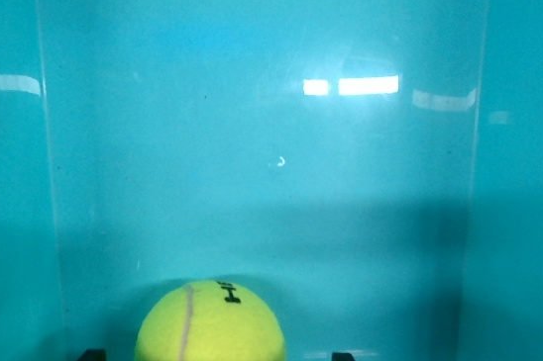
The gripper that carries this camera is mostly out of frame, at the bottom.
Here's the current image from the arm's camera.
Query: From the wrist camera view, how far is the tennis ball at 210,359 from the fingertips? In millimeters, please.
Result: That's about 23 millimeters.
